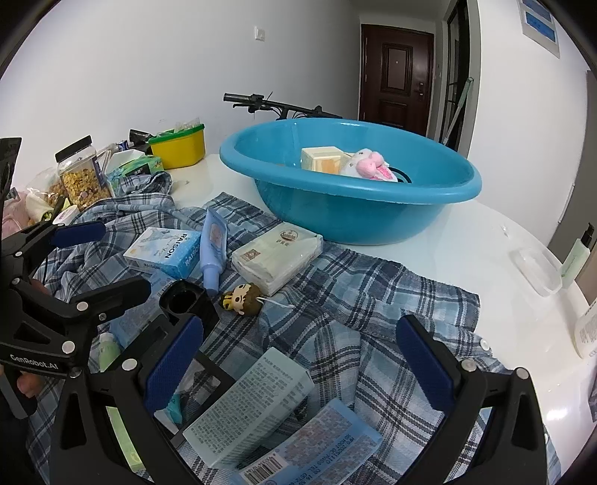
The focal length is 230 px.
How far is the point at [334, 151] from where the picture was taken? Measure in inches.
The camera is 13.0 in from the point at [334, 151].
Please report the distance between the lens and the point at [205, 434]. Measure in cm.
8.3 cm.
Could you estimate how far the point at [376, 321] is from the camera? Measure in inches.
The camera is 6.7 in from the point at [376, 321].
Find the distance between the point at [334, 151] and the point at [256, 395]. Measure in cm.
Close to 33.4 cm.
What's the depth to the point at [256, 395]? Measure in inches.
I'd estimate 4.0 in.
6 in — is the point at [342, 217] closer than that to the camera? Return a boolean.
False
